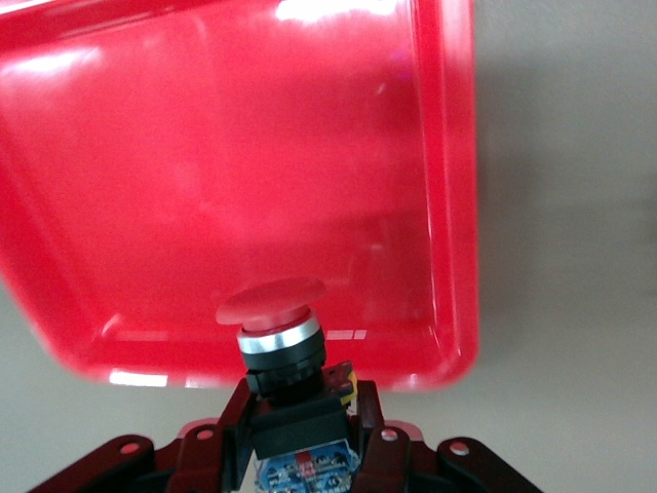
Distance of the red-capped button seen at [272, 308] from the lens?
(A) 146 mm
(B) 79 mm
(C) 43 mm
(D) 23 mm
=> A
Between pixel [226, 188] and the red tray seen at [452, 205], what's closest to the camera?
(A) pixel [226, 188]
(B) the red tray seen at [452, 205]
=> B
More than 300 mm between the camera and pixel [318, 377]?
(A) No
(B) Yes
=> A
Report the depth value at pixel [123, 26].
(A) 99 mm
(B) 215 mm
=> B
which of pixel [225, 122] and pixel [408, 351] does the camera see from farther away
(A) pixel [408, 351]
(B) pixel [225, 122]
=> A
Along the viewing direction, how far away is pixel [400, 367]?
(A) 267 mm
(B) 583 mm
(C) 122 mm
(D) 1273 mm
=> A
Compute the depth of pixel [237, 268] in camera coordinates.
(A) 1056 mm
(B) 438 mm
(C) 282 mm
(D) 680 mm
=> C
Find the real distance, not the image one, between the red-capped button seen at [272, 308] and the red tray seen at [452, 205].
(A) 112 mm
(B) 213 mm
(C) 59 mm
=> A
